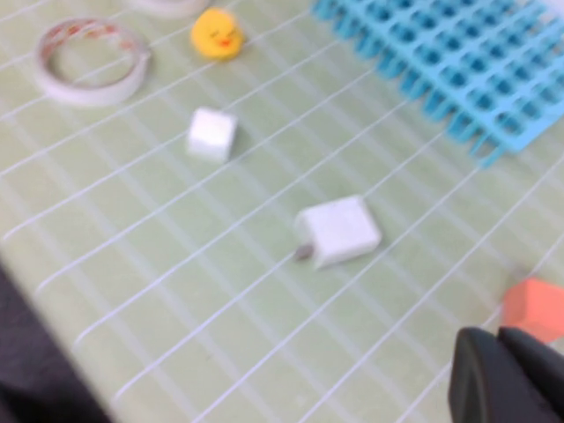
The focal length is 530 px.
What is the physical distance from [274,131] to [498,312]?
9.56 inches

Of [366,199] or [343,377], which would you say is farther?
[366,199]

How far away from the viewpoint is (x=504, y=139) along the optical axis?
46.0 cm

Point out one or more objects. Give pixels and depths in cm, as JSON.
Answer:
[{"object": "orange cube", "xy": [538, 308], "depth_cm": 40.1}]

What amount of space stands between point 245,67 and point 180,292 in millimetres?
233

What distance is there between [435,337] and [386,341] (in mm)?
41

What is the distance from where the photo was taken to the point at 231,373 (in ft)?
1.23

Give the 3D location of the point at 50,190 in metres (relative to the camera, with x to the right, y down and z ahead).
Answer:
(-0.173, -0.022, 0.414)

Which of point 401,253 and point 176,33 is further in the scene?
point 176,33

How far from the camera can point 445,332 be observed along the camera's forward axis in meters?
0.42

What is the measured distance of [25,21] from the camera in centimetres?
48.1

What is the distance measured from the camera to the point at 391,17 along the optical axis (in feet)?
1.70

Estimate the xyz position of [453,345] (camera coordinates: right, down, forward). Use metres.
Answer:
(0.138, 0.098, 0.414)

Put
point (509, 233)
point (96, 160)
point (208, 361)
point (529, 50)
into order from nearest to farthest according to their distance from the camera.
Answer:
point (208, 361) < point (96, 160) < point (509, 233) < point (529, 50)

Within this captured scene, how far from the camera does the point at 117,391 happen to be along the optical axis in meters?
0.36

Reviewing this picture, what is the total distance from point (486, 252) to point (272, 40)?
0.937 feet

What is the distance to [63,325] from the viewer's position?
0.38 meters

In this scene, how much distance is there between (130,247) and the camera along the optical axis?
1.331 ft
